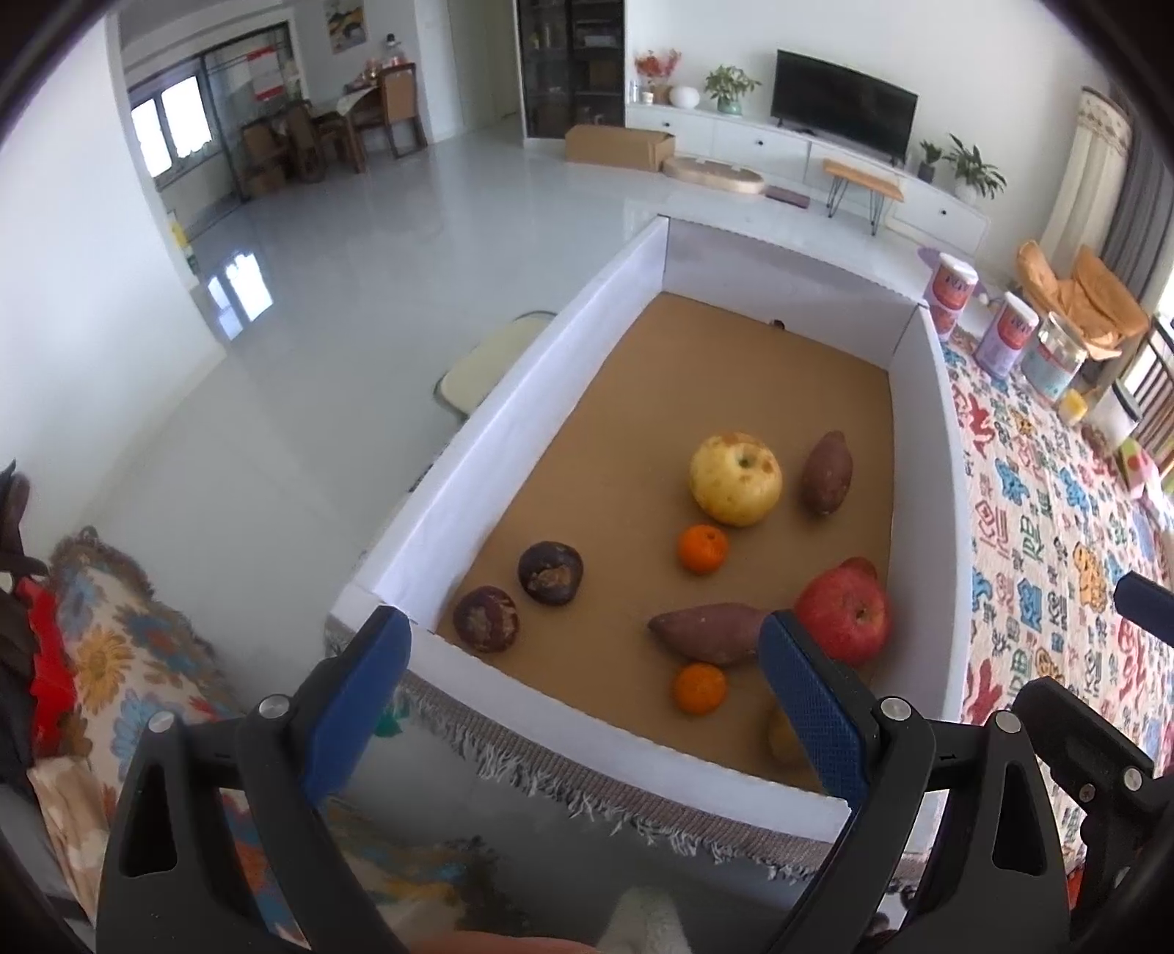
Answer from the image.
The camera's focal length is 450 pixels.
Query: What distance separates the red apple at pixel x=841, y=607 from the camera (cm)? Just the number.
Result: 22.7
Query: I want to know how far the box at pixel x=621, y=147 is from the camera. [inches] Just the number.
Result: 83.9
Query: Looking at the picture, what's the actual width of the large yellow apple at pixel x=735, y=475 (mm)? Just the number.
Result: 66
